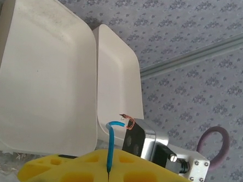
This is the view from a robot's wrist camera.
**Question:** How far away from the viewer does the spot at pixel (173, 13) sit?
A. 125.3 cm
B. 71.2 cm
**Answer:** B. 71.2 cm

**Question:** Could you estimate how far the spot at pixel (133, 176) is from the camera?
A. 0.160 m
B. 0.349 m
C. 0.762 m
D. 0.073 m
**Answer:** D. 0.073 m

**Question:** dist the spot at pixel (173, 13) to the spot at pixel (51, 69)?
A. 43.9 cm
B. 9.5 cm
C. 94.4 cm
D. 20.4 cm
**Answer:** A. 43.9 cm

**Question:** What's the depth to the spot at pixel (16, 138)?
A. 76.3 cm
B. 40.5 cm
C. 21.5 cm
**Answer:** B. 40.5 cm

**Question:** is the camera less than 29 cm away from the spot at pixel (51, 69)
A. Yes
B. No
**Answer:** B. No

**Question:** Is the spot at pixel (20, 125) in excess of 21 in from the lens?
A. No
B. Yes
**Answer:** A. No

